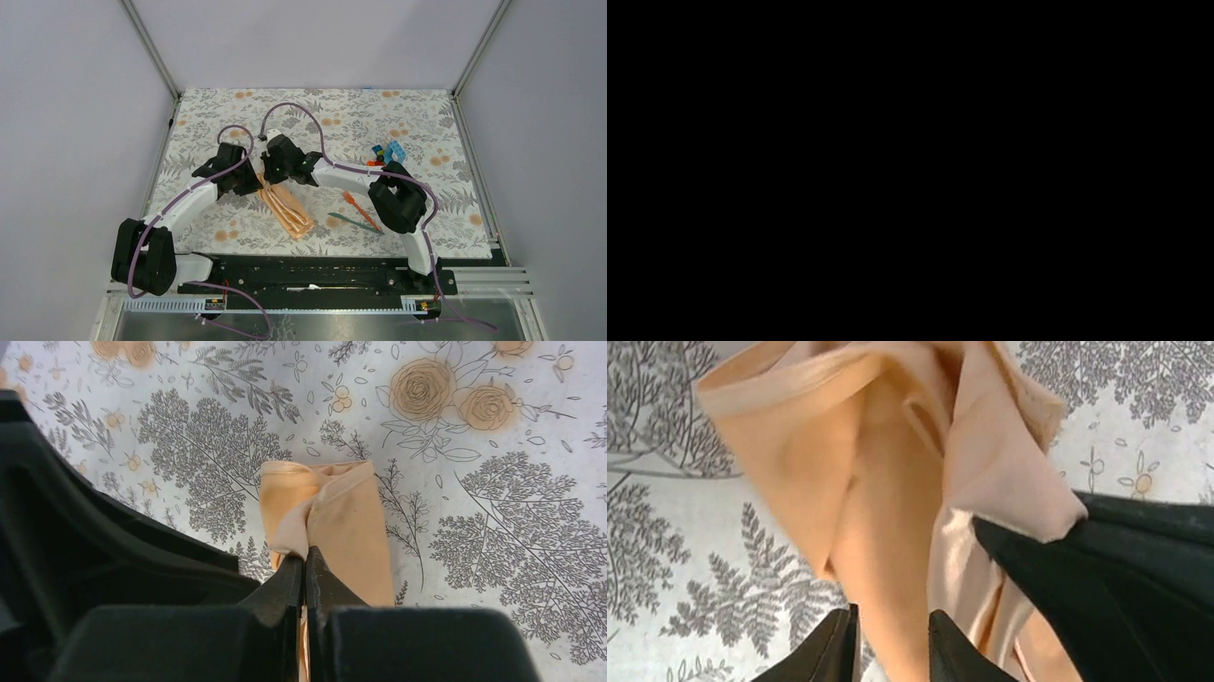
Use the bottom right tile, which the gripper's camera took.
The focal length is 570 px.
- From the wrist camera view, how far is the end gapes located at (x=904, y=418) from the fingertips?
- 2.2 in
